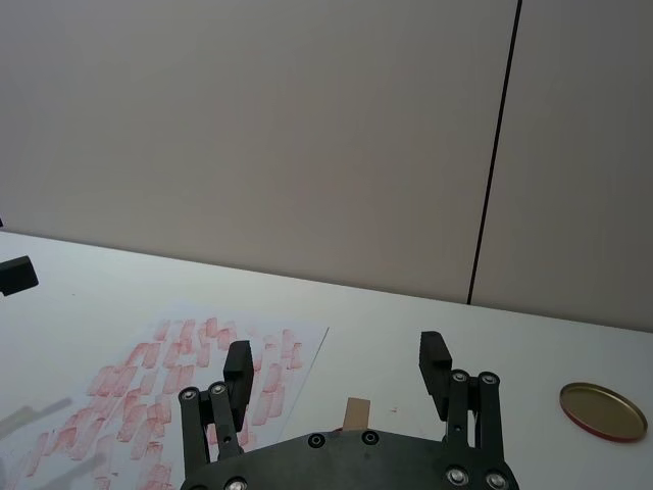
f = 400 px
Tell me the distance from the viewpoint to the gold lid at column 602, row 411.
Roughly 36.7cm.

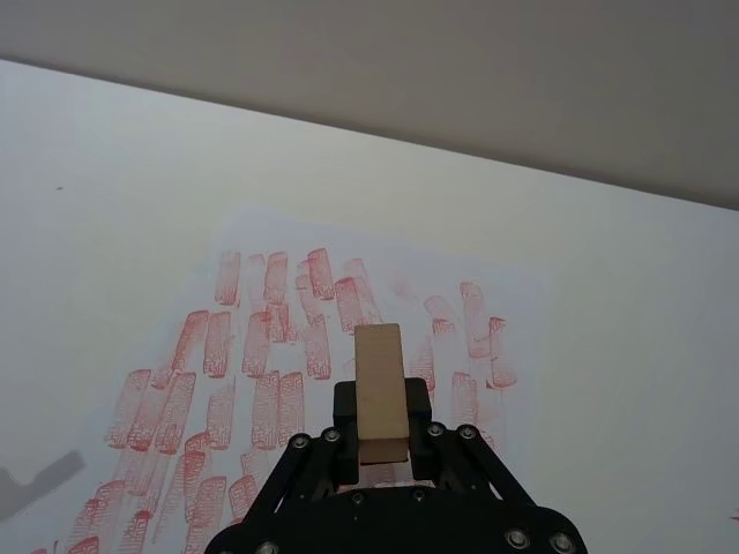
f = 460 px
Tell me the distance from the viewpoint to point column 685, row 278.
Roughly 27.4cm.

